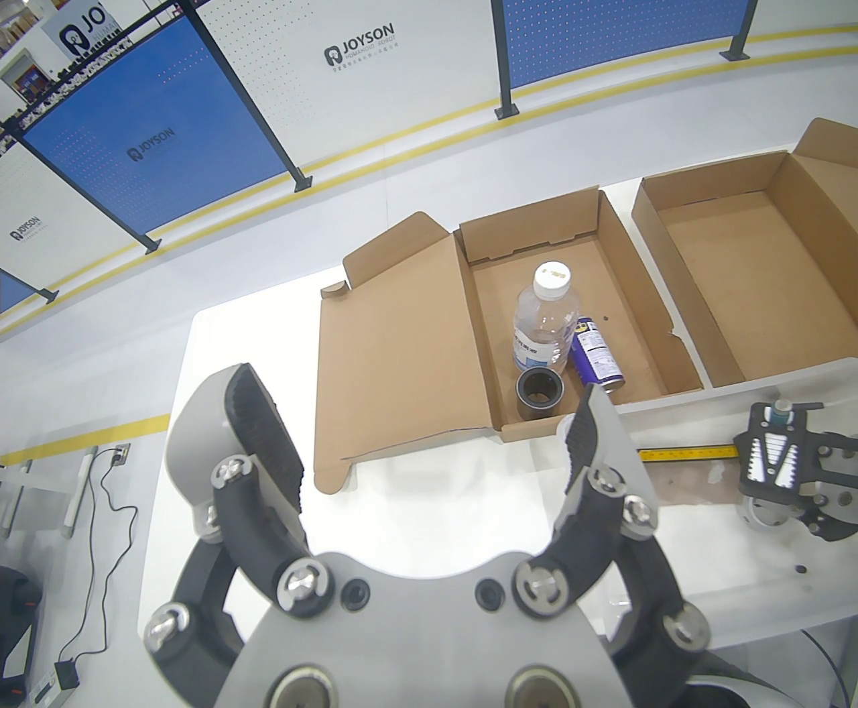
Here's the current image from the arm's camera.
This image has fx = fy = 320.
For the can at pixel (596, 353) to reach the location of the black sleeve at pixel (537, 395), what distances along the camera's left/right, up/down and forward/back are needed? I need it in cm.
left by 7 centimetres, down by 5 centimetres, back by 0 centimetres
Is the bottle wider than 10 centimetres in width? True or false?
false
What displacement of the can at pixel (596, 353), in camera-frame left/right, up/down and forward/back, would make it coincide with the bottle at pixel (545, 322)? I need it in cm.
left by 9 centimetres, up by 3 centimetres, back by 7 centimetres
